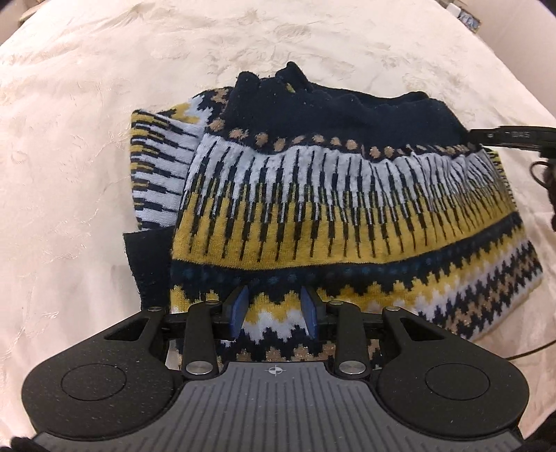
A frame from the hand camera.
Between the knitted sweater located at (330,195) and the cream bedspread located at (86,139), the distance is 22 centimeters.
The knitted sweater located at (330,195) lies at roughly 19 centimeters from the camera.
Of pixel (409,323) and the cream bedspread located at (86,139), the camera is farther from the cream bedspread located at (86,139).
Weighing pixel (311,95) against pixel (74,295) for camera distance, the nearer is pixel (74,295).
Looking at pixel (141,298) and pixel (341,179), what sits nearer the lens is pixel (141,298).
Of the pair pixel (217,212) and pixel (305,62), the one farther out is pixel (305,62).
